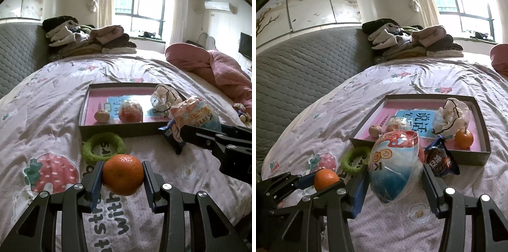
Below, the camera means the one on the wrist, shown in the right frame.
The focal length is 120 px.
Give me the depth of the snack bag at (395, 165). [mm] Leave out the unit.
87
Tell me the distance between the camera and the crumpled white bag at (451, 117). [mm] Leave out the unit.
252
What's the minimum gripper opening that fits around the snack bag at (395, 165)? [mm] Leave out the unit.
44
